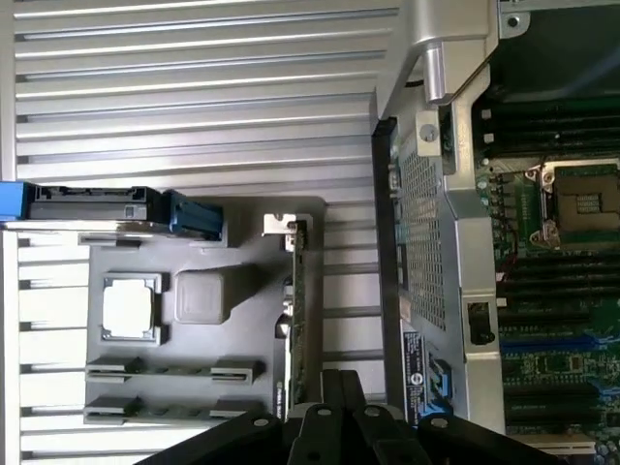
How far back from the lens is the pale metal bracket seen at x=283, y=227? Measure in metres.
0.228 m

Could you work out the distance between the spot at x=356, y=367 and the pale metal bracket seen at x=283, y=227? Measure in metres.
0.183 m

How far is the spot at x=483, y=373 away from the spot at x=70, y=378? Measure in metres.
0.364 m

